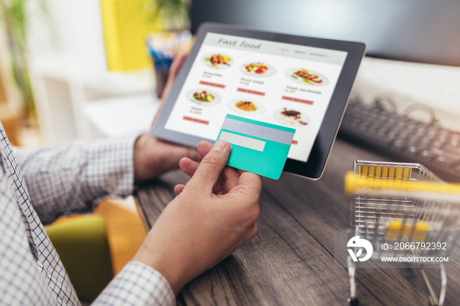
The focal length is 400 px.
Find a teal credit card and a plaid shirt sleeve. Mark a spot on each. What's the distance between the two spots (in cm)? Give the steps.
Teal credit card: at (257, 145), depth ~ 43.1 cm
Plaid shirt sleeve: at (76, 174), depth ~ 55.7 cm
Gap in the image plane ~ 24.9 cm
Depth gap = 55.7 - 43.1 = 12.6 cm
Straight-line distance = sqrt(gap in the image plane**2 + depth gap**2) = sqrt(24.9**2 + 12.6**2) = 27.9 cm
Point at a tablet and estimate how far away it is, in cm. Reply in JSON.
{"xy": [262, 90], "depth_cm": 49.9}
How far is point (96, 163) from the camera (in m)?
0.56
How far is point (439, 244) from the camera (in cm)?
37.9
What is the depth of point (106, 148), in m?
0.57
